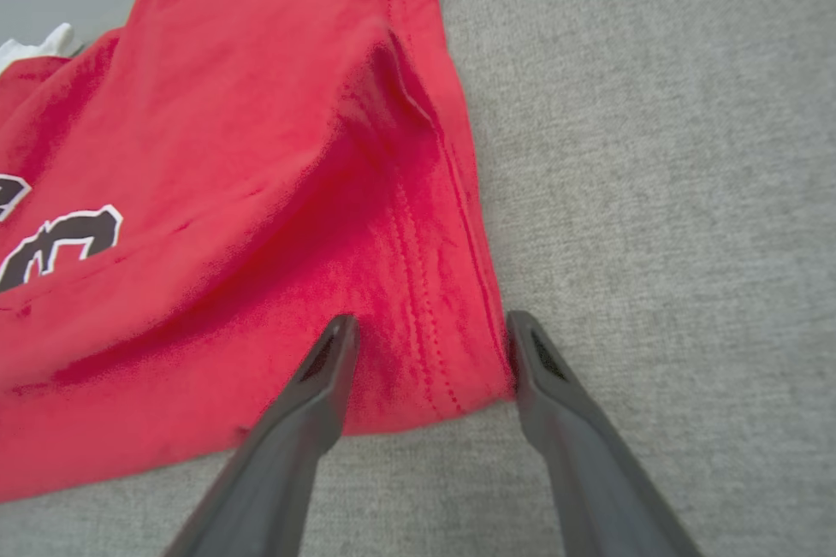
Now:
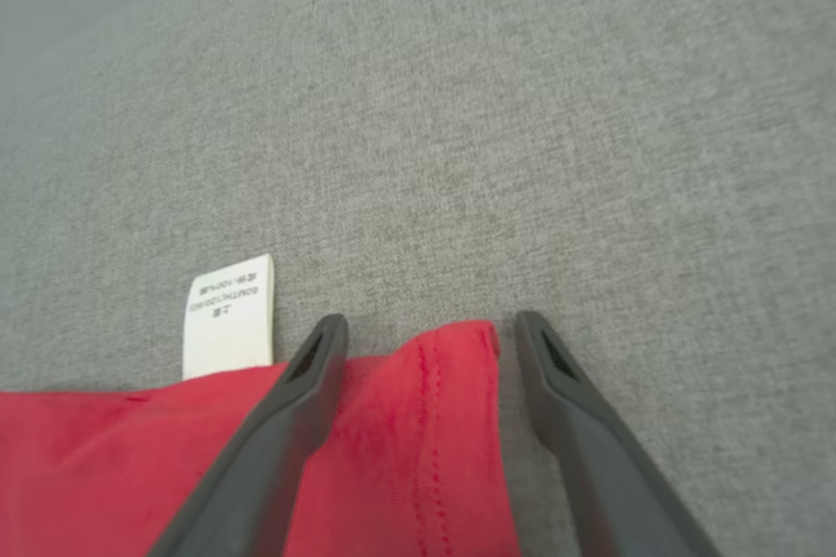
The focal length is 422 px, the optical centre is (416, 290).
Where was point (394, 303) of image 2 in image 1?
[483, 36]
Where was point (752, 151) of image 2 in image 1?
out of view
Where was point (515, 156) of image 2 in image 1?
out of view
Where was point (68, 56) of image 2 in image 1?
out of view
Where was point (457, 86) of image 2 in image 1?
out of view
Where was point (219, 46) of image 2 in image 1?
out of view
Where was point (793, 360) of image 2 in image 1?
[792, 21]
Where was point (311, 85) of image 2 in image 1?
out of view
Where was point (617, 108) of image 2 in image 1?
out of view
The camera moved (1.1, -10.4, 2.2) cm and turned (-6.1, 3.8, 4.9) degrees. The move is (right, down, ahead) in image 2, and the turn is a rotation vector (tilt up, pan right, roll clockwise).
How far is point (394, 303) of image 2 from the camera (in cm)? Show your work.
In image 1: (483, 36)
Lens distortion: small
Without the rotation = (483, 36) rotated by (6.1, -3.8, -4.9) degrees = (433, -32)
Disparity in y = -32 − 303 = -335 px
Pixels from centre = -32 − 290 = -322 px
Depth = (focal length × move down − pixels from centre × move ahead) ÷ disparity = (422 × (-10.4) − (-322) × 2.2) ÷ (-335) = (-4388.8 − (-708.4)) ÷ (-335) = -3680.4 ÷ (-335) = 11.0 cm
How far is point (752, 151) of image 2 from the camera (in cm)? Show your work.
In image 1: out of view, so can't triangulate
Depth ≈ 9.2 cm
